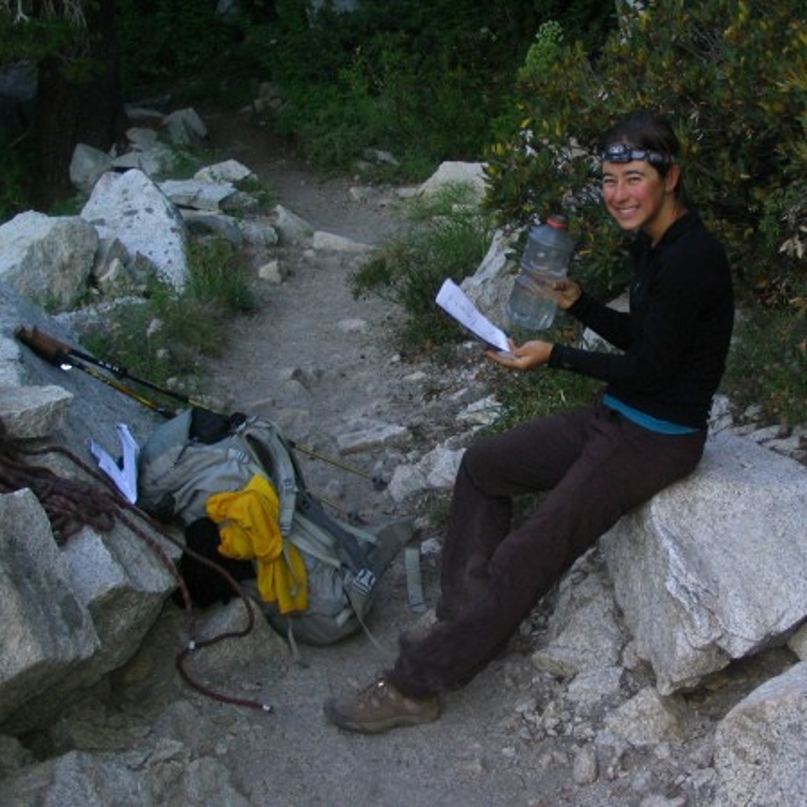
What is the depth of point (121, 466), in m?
4.746
